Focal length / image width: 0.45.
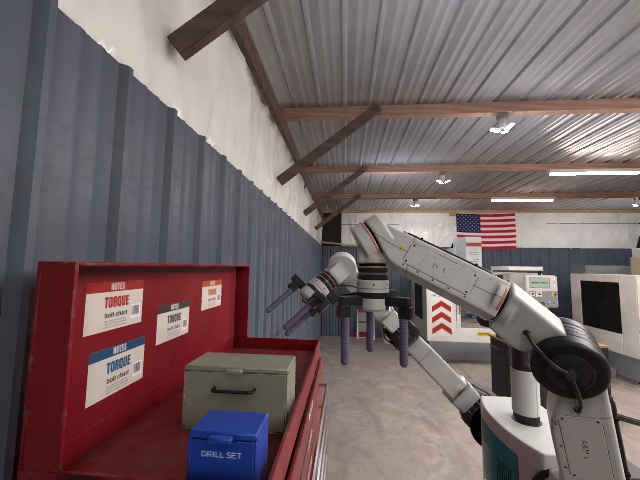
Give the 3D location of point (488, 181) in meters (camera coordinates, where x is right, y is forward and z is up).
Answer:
(2.935, 5.277, 1.019)

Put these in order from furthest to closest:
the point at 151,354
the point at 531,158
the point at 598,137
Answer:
the point at 531,158
the point at 598,137
the point at 151,354

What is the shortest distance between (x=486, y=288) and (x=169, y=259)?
99.5 centimetres

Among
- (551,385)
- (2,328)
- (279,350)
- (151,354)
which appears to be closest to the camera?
(551,385)

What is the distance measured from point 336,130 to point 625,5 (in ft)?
7.476

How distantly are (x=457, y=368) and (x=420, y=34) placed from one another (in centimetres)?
538.0

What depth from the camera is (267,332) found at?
2464mm

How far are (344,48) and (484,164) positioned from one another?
316.7 cm

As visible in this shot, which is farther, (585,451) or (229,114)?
(229,114)

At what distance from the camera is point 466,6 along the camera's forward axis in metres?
1.765

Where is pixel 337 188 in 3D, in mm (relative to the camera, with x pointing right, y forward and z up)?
(255, 4408, 749)

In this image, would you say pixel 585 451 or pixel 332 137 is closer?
pixel 585 451

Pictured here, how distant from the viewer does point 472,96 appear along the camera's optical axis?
2.672 m

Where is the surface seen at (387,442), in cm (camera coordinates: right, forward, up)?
(69.6, 312.5, -208.9)

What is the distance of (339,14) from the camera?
1834mm

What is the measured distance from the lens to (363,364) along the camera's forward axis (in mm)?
5621

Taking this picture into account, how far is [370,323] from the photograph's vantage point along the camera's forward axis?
693 millimetres

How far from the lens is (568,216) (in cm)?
764.7

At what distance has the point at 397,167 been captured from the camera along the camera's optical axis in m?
4.460

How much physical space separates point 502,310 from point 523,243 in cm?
865.4

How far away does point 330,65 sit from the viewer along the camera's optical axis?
2300 millimetres

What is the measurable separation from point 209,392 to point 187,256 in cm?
61.3

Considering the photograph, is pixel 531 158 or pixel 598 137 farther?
pixel 531 158
